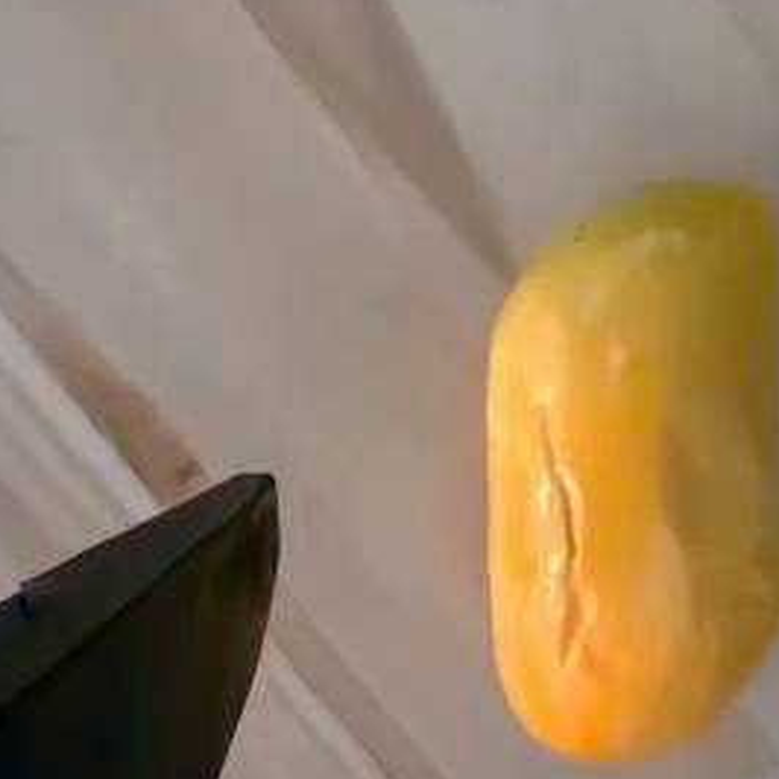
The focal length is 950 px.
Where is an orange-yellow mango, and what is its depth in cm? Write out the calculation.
Pixel: (636, 505)
Opposite edges: (638, 191), (638, 757)
Apparent size = 757 − 191 = 566 px
Real size ≈ 10.7 cm
Distance from the camera = focal length × real size / apparent size = 950 × 10.7 / 566 = 18.0 cm
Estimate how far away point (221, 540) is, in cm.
8.6
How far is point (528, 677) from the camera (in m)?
0.18
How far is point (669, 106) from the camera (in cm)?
20.2
